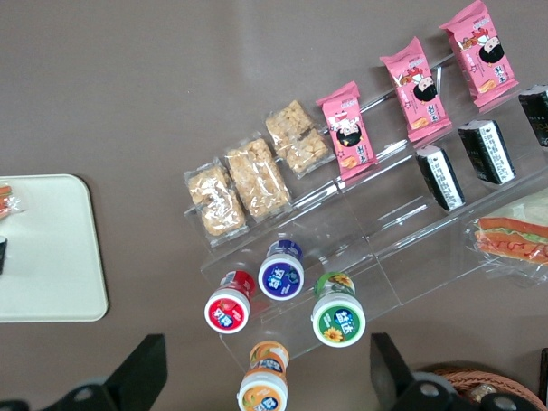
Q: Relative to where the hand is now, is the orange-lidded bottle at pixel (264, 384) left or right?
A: Left.
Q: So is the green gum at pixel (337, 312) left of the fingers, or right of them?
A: Right.
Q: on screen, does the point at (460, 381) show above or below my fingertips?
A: Below.
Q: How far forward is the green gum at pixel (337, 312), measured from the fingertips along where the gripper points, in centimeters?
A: 19 cm.
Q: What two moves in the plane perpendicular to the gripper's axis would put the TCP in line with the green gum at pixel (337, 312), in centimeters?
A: 5 cm right, 7 cm down.
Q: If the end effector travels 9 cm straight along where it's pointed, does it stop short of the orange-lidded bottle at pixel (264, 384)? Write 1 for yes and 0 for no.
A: 1
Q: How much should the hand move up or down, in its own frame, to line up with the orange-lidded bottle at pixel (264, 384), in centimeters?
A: 16 cm down.
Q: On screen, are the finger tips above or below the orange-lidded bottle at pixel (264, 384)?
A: Above.
